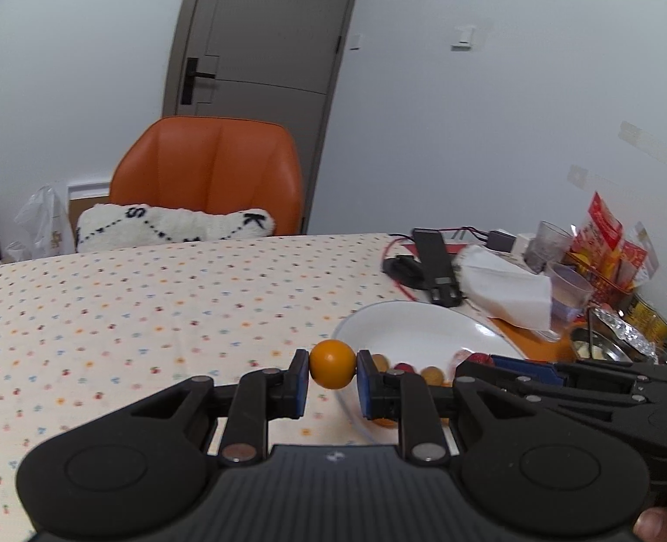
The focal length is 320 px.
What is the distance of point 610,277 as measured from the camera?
1.654 feet

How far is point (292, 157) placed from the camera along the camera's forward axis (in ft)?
2.283

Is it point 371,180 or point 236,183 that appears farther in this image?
point 371,180

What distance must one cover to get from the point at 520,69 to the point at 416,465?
107.5 cm

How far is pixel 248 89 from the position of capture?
138.5cm

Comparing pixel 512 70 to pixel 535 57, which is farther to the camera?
pixel 512 70

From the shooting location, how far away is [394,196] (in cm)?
129.0

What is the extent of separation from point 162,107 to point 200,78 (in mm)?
224

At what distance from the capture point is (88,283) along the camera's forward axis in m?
0.307

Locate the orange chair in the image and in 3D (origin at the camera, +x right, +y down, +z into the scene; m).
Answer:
(208, 173), at (-0.305, -0.239, 0.725)

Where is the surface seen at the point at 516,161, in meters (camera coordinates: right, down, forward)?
(0.535, -0.325, 0.803)

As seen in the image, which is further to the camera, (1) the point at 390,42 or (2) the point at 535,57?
(1) the point at 390,42

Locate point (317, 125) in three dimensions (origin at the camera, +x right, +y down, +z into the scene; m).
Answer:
(-0.091, -0.805, 1.667)

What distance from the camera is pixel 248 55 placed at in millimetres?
1286

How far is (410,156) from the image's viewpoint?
1181 mm

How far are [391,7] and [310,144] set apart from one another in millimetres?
886

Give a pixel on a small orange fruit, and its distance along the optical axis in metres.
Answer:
(332, 370), 0.145 metres

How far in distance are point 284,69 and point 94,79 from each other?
3.138 ft

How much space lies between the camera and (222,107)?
4.507 feet

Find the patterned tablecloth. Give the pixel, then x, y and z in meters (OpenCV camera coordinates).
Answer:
[164,304], at (-0.181, 0.034, 0.313)
